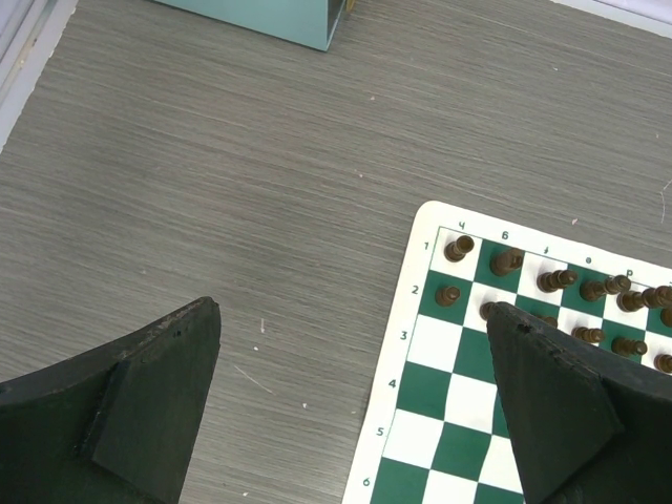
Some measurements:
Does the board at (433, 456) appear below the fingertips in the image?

yes

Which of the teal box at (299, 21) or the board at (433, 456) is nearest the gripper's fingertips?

board

